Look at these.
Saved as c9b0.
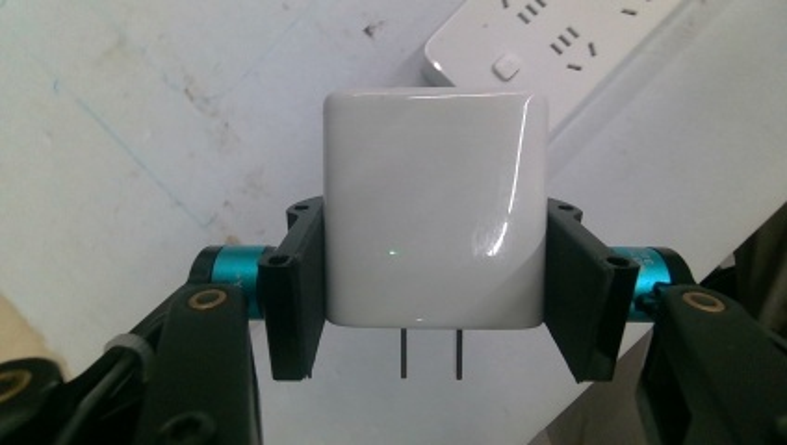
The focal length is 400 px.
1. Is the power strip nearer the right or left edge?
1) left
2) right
2) right
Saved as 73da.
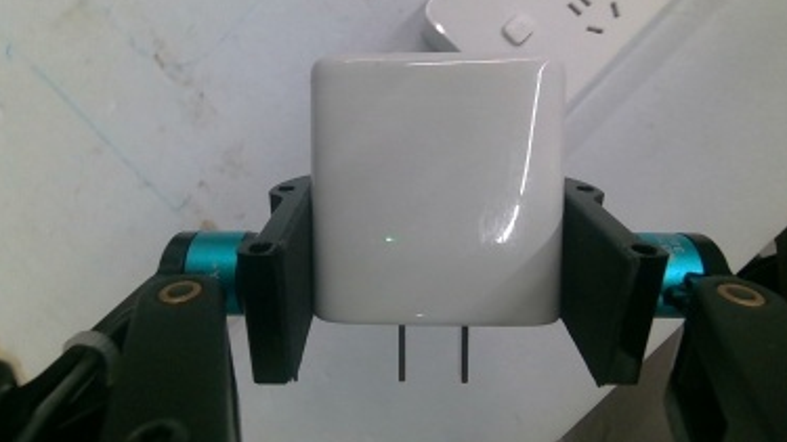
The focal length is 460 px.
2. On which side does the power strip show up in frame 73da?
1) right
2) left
1) right
